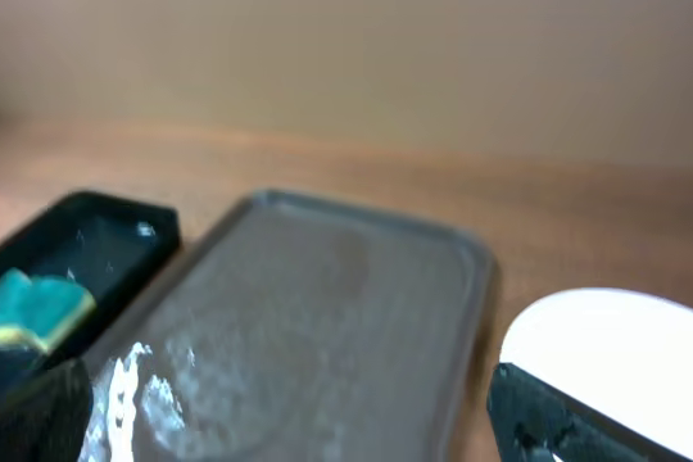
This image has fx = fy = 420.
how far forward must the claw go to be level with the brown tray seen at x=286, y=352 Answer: That'd be 8.5 in.
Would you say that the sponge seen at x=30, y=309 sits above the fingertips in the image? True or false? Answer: True.
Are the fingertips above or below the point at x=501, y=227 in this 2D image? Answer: In the 2D image, the fingertips are below the point at x=501, y=227.
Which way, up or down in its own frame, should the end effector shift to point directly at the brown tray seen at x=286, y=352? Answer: The gripper should go down.
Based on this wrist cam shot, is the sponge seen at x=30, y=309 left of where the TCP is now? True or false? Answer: true
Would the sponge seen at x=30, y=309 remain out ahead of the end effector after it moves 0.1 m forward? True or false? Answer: true
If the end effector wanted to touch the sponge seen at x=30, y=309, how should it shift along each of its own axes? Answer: Go 9.8 in to the left, 6.3 in down and 9.9 in forward.
